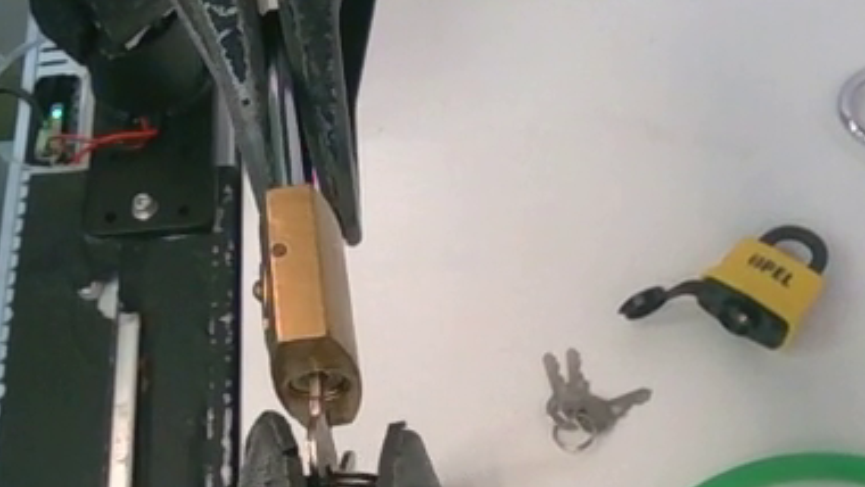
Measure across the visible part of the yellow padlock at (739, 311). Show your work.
Physical span ≈ 4.2 cm
Opposite edges: (715, 264), (755, 343)
Apparent span = sqrt((755 - 715)^2 + (343 - 264)^2) = 89 px
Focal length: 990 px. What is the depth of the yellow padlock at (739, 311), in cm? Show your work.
Distance = focal length * physical span / apparent span = 990 * 4.2 / 89 = 46.7 cm
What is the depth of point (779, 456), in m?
0.45
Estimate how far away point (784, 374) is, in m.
0.47
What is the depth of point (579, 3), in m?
0.57
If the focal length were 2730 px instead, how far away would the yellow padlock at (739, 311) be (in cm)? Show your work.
Distance = focal length * physical span / apparent span = 2730 * 4.2 / 89 = 128.8 cm
